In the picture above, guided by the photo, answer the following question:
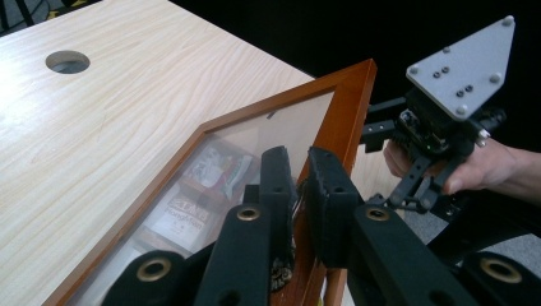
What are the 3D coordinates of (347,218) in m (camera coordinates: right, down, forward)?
(0.022, 0.019, 0.078)

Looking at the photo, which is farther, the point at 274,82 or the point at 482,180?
the point at 274,82

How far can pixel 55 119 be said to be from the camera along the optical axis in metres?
0.32

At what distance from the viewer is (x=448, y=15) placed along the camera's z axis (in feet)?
1.73

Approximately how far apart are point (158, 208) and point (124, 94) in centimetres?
20.1

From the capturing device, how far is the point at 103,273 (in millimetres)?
210

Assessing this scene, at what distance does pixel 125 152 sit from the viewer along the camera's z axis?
32.2cm

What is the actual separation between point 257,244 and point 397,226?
0.04 meters

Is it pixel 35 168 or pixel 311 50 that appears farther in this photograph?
pixel 311 50

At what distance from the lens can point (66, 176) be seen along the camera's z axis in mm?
286

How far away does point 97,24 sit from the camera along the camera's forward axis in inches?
17.12

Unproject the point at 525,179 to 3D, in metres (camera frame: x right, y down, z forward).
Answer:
(0.256, 0.026, 0.276)

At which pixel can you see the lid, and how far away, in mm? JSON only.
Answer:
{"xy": [348, 109], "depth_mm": 166}

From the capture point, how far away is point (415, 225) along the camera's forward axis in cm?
133.3

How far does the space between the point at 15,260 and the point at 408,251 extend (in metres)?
0.31

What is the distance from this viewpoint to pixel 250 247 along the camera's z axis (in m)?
0.06

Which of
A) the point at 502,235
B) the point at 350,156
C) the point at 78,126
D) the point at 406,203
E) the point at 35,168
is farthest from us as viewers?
the point at 502,235

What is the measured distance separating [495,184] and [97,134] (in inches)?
16.86
